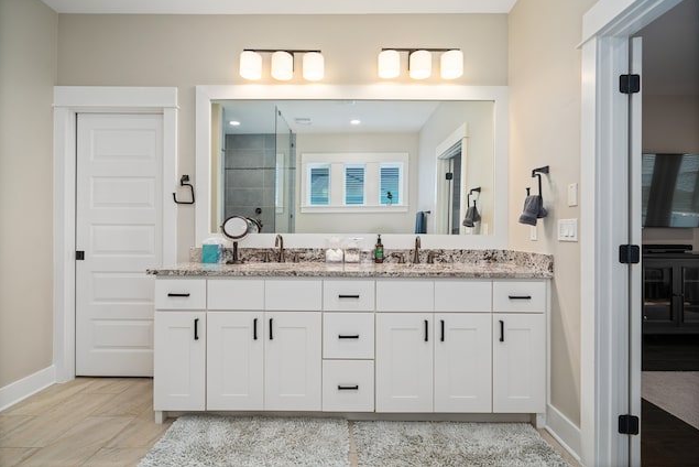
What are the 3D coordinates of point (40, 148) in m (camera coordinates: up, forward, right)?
(0.58, 2.89, -2.11)

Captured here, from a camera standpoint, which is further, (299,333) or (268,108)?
(268,108)

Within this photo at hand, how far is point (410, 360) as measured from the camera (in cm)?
237

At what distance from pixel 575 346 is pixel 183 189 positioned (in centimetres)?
261

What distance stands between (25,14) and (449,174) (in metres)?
2.99

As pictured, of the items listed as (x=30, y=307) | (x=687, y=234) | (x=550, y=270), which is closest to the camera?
(x=550, y=270)

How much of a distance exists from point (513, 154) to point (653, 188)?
266 cm

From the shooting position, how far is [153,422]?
2.43 m

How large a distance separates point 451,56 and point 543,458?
2434 millimetres

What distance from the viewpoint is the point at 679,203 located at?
4.48 metres

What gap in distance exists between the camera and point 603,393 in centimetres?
193

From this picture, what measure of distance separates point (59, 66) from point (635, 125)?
3575mm

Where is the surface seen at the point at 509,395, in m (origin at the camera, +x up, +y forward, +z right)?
(-0.90, 2.36, 0.89)

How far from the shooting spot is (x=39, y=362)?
2.88 m

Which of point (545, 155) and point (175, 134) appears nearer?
point (545, 155)

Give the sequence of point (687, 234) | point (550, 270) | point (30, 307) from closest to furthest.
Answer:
point (550, 270)
point (30, 307)
point (687, 234)

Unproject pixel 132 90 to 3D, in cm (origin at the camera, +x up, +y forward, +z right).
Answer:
(100, 297, -152)

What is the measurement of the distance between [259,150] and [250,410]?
1.71m

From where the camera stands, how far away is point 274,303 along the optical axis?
2391mm

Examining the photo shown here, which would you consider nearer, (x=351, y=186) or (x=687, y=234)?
(x=351, y=186)

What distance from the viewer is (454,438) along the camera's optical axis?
7.34 feet

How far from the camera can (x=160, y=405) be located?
2.38 m

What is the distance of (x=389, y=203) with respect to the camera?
2.98 metres
